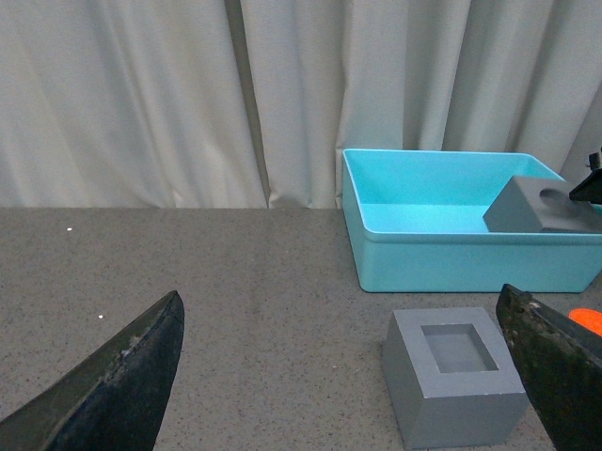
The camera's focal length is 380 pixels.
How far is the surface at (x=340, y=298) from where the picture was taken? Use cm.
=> 47 cm
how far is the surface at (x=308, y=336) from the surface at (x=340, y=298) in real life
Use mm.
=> 75 mm
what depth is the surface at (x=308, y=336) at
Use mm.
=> 420 mm
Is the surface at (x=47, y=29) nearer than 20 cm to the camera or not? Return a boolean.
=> false
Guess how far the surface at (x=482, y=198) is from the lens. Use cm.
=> 67 cm
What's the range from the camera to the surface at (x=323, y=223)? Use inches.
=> 24 in
